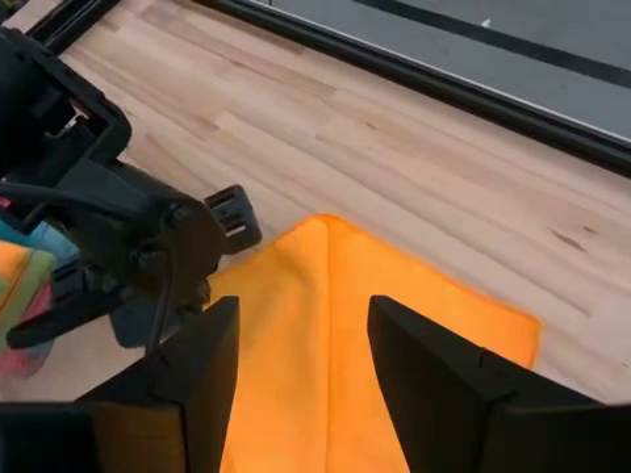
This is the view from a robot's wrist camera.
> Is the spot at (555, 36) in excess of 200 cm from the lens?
No.
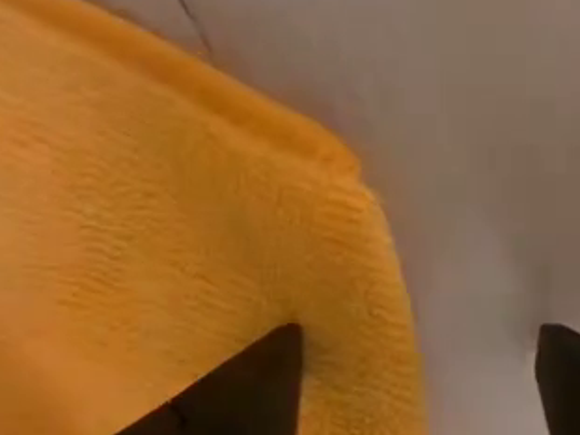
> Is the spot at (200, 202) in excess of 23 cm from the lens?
No.
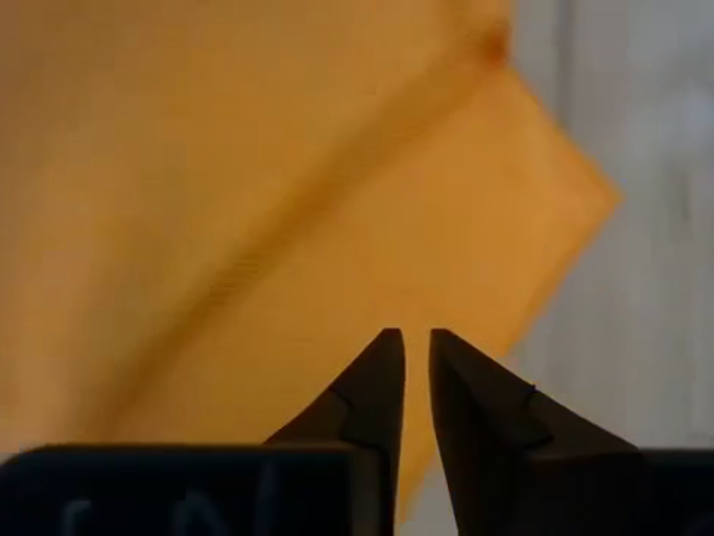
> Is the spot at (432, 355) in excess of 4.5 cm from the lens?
Yes.
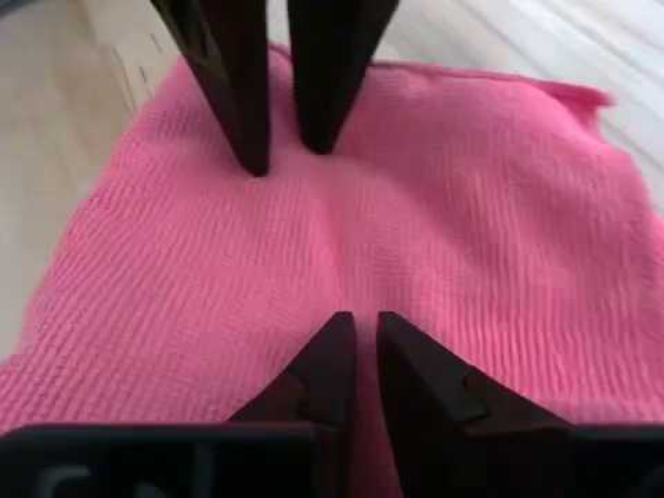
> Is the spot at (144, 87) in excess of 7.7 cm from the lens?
Yes.
